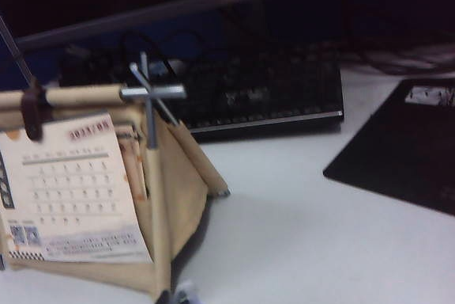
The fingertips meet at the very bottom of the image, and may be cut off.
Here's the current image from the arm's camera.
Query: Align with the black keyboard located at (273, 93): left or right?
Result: right
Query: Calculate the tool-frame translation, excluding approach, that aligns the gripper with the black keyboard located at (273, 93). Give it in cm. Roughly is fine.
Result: right by 8 centimetres, then down by 7 centimetres
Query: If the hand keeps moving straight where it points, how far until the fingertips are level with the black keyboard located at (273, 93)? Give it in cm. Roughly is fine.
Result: 33 centimetres
